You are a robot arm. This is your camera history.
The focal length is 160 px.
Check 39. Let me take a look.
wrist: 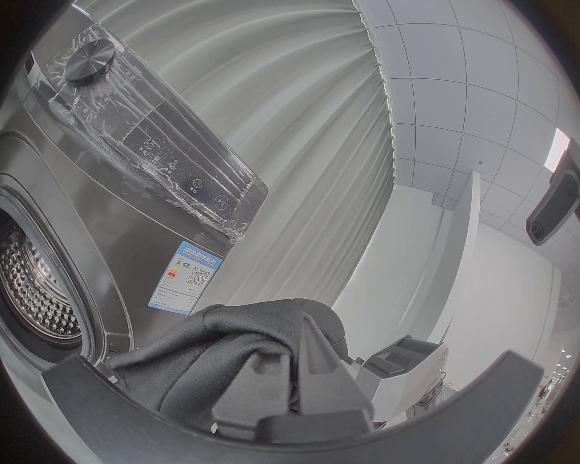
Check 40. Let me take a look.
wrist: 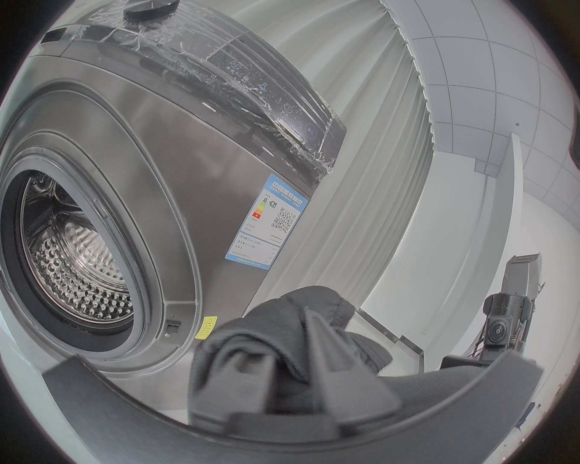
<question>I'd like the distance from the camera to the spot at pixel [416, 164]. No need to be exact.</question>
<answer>approximately 1.4 metres</answer>
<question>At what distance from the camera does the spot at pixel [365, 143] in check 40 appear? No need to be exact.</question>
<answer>approximately 0.8 metres</answer>
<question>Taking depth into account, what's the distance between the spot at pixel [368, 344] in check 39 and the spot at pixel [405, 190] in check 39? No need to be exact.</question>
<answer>approximately 2.6 metres</answer>
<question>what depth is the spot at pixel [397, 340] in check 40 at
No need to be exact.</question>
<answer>approximately 1.6 metres</answer>
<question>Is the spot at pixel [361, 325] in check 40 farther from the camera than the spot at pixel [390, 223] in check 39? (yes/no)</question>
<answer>no</answer>
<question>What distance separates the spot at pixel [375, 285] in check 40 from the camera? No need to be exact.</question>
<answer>approximately 2.0 metres</answer>
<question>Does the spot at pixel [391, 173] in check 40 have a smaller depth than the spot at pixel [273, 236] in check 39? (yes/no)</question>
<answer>no</answer>
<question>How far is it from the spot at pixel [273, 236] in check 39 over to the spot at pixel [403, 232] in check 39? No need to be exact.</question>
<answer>approximately 2.3 metres</answer>
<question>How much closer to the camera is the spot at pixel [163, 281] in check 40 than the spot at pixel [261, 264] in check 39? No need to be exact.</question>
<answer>0.8 metres</answer>
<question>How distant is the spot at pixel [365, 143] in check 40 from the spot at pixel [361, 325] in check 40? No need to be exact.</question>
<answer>approximately 2.0 metres</answer>
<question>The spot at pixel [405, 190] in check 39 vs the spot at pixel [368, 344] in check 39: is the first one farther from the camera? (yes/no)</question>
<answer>yes</answer>
